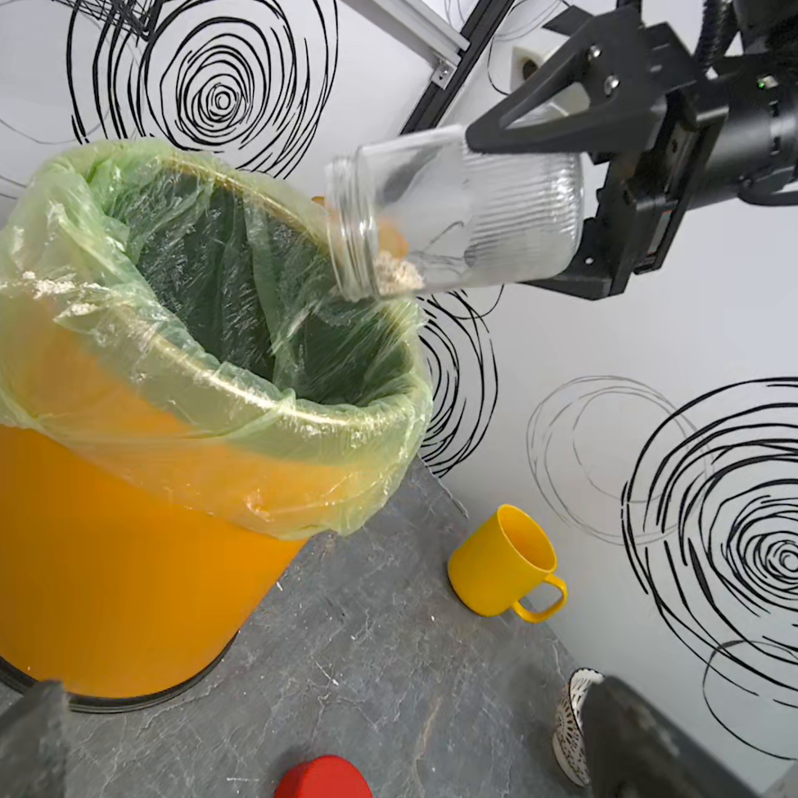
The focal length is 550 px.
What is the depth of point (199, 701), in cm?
39.8
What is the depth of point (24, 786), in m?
0.080
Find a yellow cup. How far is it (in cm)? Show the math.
Location: (502, 561)
Edge pixels: (476, 612), (548, 539)
Size in the image = sqrt((548 - 476)^2 + (612 - 539)^2) = 103 px
Physical size: about 11.1 cm
Depth = focal length * physical size / size in the image = 550 * 11.1 / 103 = 59.3 cm
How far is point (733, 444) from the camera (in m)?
0.602
